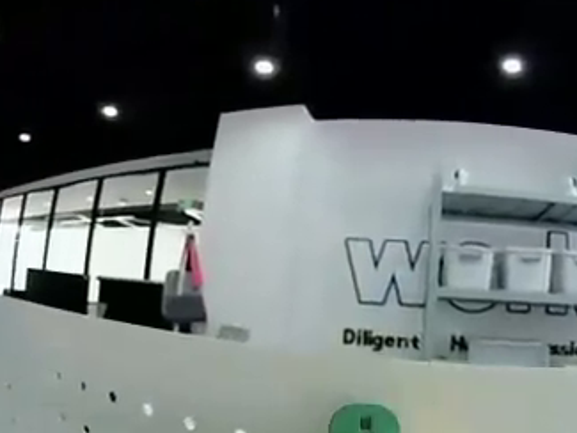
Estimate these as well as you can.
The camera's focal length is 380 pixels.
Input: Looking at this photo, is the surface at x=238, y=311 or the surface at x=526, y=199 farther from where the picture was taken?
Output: The surface at x=238, y=311.
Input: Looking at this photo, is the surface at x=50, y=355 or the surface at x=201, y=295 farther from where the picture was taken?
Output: The surface at x=201, y=295.
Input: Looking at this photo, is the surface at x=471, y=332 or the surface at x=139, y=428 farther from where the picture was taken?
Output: The surface at x=471, y=332.
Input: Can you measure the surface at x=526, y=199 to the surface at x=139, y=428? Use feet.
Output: 7.1 ft.
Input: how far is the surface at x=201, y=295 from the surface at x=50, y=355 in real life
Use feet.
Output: 8.2 ft.
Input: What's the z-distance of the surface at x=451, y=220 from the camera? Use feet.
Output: 7.8 ft.
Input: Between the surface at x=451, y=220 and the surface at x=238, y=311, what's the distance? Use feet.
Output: 5.2 ft.
